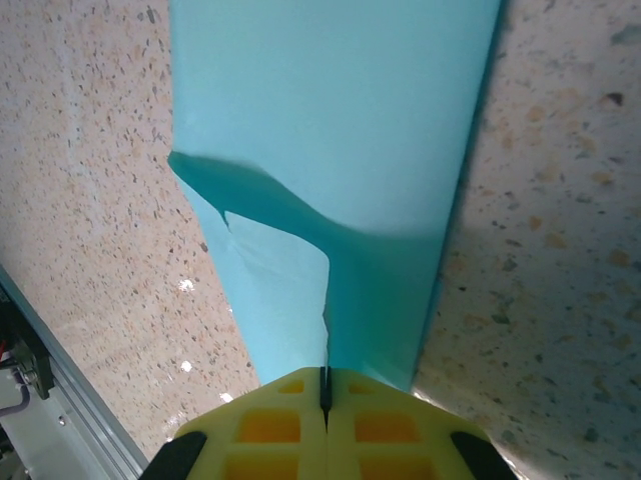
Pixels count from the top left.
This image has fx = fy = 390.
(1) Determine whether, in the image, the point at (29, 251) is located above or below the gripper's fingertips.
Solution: above
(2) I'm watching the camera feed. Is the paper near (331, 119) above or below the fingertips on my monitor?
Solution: above
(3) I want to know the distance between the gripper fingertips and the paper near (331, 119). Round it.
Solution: 6 cm
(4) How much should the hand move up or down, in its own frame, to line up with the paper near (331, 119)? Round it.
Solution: up 6 cm
